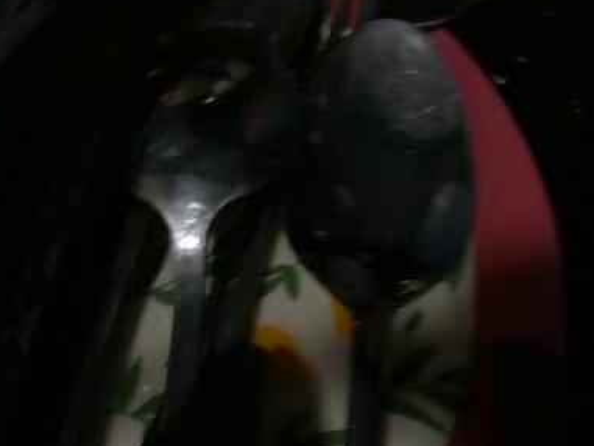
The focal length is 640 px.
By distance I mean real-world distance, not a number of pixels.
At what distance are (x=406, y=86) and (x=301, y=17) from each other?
0.138 ft

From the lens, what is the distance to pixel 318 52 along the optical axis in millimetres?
146

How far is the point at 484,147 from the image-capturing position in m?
0.136

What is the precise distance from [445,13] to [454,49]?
1.5cm

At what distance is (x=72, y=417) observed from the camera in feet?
0.341

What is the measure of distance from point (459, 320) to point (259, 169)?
4.9 centimetres

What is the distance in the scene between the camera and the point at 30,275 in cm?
10.8

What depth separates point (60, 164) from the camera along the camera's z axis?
0.119 m

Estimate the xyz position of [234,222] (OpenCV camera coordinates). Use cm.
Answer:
(-1.2, 0.0, 12.3)

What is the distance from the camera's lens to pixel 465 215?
12.4cm

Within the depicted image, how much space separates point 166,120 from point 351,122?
0.041 m

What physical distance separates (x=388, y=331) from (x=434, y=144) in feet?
0.116

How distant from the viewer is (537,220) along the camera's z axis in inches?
4.97

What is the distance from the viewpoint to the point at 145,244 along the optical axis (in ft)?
0.395

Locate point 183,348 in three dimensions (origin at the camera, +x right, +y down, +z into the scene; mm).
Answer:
(-20, 22, 110)

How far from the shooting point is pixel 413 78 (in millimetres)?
119

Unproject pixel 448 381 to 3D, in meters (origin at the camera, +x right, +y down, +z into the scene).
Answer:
(0.028, 0.029, 0.113)

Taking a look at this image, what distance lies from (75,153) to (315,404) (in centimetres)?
6.4

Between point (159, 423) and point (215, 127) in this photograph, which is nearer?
point (159, 423)
